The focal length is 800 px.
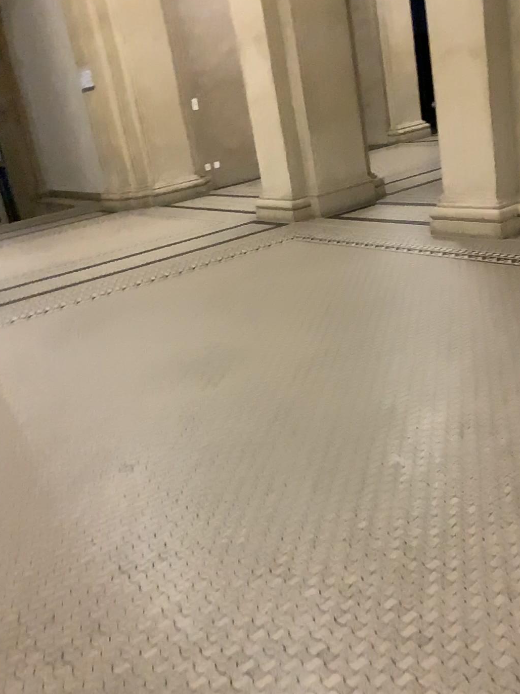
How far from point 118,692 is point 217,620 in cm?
32

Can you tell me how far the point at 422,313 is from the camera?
4.35m

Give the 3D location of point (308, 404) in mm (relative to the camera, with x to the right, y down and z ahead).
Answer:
(210, 248, 3472)

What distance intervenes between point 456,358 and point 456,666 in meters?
2.01

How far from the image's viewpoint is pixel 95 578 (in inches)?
96.9

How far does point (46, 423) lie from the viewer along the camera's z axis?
383cm

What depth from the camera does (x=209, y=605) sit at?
2224mm

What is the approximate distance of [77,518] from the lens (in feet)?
9.41

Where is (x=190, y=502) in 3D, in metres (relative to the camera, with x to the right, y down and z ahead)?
(-0.24, 0.55, 2.82)

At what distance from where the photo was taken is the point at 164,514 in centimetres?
277

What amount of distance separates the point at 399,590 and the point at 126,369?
2.53m

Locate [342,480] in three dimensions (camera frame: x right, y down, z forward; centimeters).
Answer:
(29, 46, 277)

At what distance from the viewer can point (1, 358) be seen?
16.4 ft

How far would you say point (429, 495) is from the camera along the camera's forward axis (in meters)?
2.57

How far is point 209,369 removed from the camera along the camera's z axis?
13.5ft

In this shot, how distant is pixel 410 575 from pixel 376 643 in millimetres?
283
